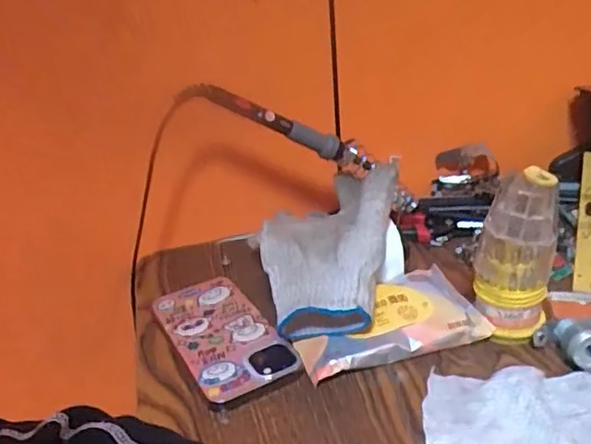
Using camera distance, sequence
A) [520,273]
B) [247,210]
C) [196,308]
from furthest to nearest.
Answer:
[247,210]
[196,308]
[520,273]

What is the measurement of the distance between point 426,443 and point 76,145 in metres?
0.378

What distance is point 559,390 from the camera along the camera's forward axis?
0.383 metres

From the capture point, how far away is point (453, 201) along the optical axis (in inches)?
23.60

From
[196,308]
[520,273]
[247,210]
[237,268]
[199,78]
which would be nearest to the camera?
[520,273]

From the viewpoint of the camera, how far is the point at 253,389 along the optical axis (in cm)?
40.3

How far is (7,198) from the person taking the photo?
60.0cm

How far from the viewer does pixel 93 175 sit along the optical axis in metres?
0.558

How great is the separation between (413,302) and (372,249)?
2.05 inches

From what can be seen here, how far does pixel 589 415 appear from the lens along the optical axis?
0.363 metres

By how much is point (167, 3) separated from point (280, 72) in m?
0.145

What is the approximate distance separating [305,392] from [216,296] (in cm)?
13.5

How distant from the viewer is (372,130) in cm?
63.4

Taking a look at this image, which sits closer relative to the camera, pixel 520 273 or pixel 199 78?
pixel 520 273

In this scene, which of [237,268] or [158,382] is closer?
[158,382]

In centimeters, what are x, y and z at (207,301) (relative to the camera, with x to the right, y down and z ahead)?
(-7.3, 6.6, 50.1)

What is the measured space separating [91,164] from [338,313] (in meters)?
0.275

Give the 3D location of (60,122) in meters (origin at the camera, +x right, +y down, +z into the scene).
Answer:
(-0.200, -0.085, 0.512)

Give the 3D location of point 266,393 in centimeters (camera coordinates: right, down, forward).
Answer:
(-1.9, 11.5, 40.5)

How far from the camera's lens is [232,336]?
0.456 meters

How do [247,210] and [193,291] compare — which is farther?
[247,210]

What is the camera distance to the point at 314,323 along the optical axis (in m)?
0.422

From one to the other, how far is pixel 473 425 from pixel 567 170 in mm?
350
